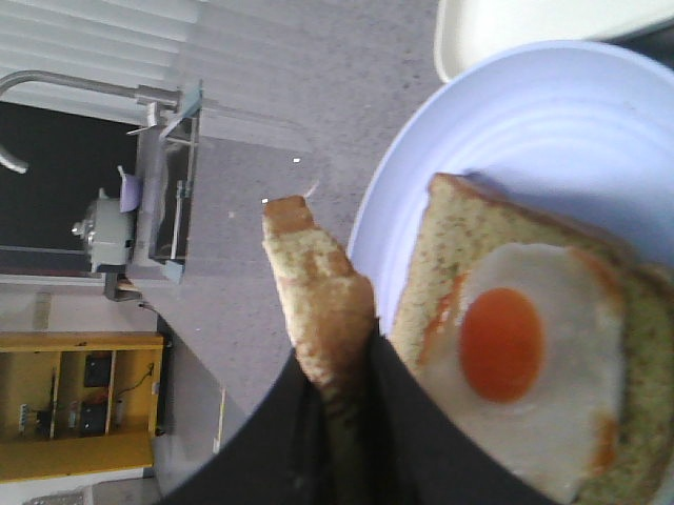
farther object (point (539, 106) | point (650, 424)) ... point (539, 106)
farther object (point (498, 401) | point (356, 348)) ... point (498, 401)
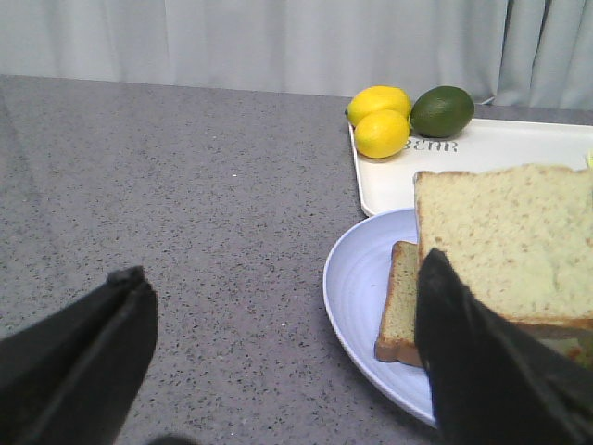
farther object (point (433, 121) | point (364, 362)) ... point (433, 121)
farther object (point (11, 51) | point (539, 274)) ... point (11, 51)
